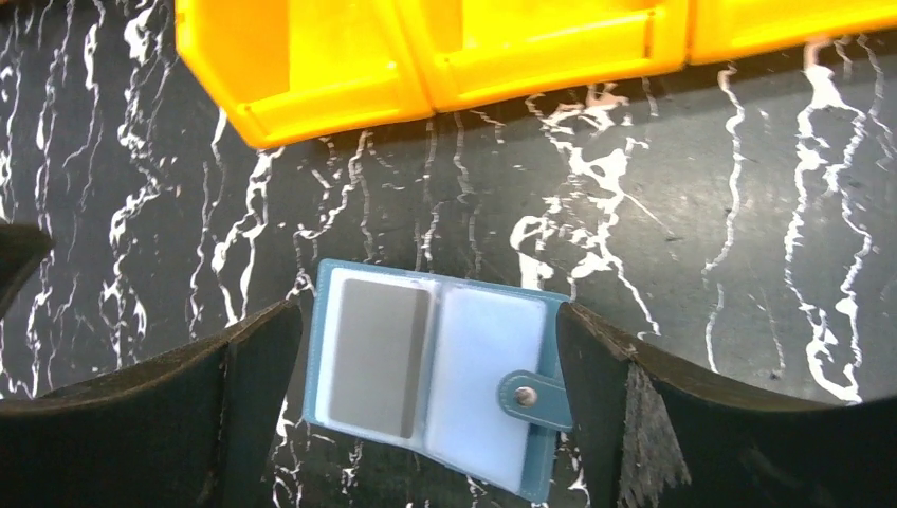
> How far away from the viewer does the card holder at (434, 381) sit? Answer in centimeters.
about 25.6 centimeters
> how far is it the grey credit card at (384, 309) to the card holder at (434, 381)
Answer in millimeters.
about 50 millimeters
